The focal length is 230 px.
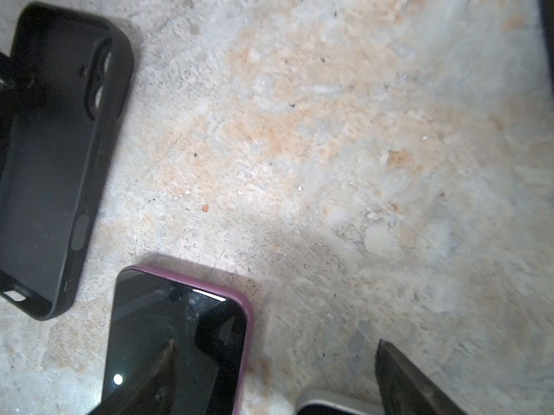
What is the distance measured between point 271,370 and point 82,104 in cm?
16.3

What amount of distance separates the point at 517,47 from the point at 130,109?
0.170 meters

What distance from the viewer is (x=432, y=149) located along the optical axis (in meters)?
0.096

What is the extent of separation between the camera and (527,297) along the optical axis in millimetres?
87

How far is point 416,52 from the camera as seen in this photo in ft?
0.325

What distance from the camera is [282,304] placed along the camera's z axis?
10.4cm

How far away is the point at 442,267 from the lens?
0.305 feet

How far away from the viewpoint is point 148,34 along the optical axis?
0.408 feet

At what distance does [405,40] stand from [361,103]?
27mm

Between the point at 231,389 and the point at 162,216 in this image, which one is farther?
the point at 162,216

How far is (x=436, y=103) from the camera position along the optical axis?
0.317 feet

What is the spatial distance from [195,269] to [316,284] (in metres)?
0.060

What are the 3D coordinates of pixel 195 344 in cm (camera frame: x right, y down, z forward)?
(-3.7, 5.9, 10.1)

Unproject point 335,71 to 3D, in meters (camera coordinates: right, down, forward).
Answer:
(0.025, -0.054, 0.105)

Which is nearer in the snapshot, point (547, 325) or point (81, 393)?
point (547, 325)

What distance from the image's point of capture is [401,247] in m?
0.096
